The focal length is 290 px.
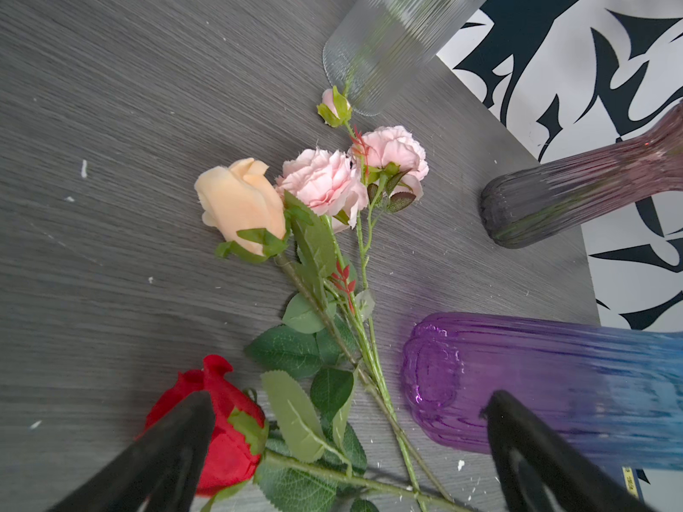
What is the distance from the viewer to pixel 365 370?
24.0 centimetres

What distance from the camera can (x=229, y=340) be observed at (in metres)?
0.189

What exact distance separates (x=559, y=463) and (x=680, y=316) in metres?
0.815

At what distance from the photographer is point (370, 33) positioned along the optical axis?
0.250 m

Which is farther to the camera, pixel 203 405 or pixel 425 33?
pixel 425 33

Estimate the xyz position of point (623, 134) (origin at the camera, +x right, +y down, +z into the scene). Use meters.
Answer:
(0.592, -0.238, 0.584)

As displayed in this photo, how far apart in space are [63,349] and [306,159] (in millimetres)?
162

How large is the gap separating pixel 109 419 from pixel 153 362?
0.028 m

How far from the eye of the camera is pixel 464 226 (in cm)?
38.5

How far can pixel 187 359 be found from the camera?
6.82 inches

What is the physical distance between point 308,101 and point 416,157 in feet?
0.378

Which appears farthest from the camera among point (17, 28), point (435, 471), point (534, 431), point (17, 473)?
point (435, 471)

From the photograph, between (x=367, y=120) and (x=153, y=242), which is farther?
(x=367, y=120)

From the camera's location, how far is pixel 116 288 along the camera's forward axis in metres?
0.161

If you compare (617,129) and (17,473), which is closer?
(17,473)

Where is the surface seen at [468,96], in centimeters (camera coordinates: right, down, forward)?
(22.0, -25.8, 48.4)

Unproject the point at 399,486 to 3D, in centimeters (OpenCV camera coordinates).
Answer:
(4.7, 17.5, 24.0)

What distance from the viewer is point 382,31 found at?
244 mm

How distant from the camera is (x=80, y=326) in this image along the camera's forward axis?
15.0cm

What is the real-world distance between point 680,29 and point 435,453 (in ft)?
2.175

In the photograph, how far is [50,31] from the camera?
0.165m

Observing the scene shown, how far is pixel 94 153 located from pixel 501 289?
45.1 centimetres

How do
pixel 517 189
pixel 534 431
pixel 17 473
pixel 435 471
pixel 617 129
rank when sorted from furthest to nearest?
1. pixel 617 129
2. pixel 517 189
3. pixel 435 471
4. pixel 17 473
5. pixel 534 431
